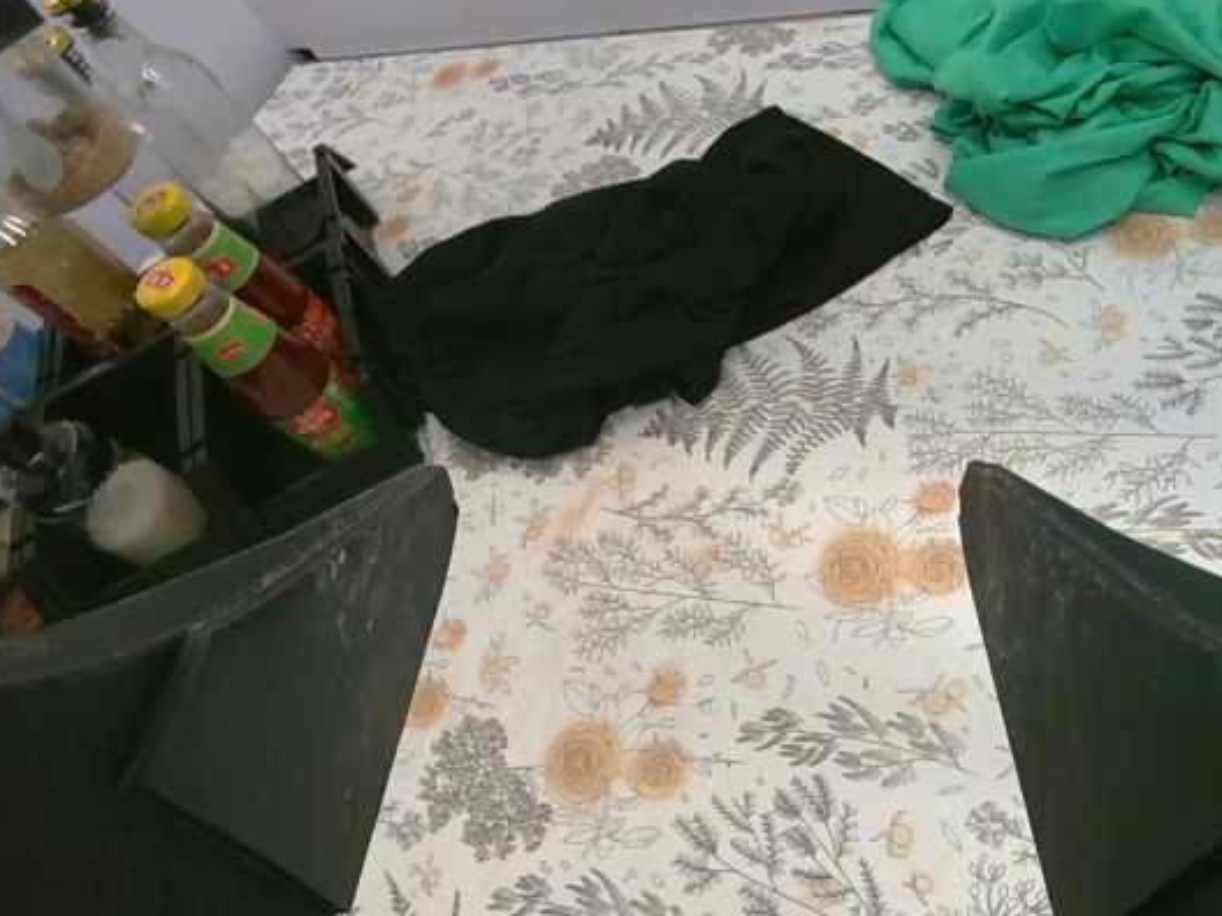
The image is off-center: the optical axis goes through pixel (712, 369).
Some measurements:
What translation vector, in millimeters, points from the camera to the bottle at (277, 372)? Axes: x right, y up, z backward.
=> (-251, -1, -521)
